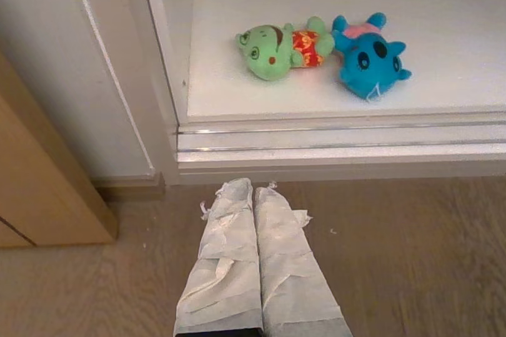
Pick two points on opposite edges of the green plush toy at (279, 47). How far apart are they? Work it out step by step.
Actual size ≈ 17.8 cm
Edges: (246, 59), (329, 32)
Size in pixels = √((329 - 246)² + (59 - 32)²) = 87 px
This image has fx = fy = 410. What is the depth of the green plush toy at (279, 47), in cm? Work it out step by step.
Depth = focal length × actual size / size in pixels = 410 × 17.8 / 87 = 83.9 cm
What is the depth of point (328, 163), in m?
0.792
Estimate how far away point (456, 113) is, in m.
0.789
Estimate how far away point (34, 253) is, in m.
0.813
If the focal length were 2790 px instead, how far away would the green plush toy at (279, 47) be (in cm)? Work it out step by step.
Depth = focal length × actual size / size in pixels = 2790 × 17.8 / 87 = 570.8 cm
